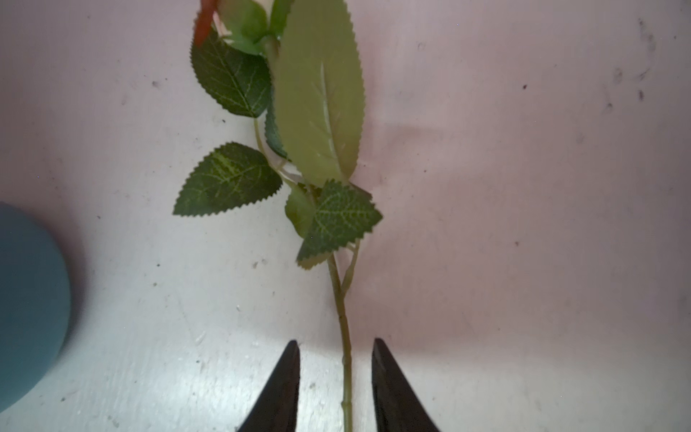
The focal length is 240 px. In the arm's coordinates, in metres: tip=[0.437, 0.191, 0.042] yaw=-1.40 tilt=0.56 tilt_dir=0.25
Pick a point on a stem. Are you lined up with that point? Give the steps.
Stem: pixel (344, 318)
Spot straight below the gripper: (331, 327)
Gap right in the picture ≈ 0.007 m
Gap up in the picture ≈ 0.004 m
Picture right, in the arm's axes = (cos(yaw), sin(yaw)) = (cos(-1.40), sin(-1.40)) = (0.170, -0.985)
Picture up, in the arm's axes = (-sin(yaw), cos(yaw)) = (0.985, 0.170)
Move = gap right × picture right + gap up × picture up = 0.007 × (0.170, -0.985) + 0.004 × (0.985, 0.170) = (0.005, -0.006) m
Goal = tip + move = (0.437, 0.191) + (0.005, -0.006) = (0.442, 0.185) m
Length of the move = √(0.005² + (-0.006)²) = 0.008 m
Lined up (within 0.02 m)? 0.008 < 0.02, so yes
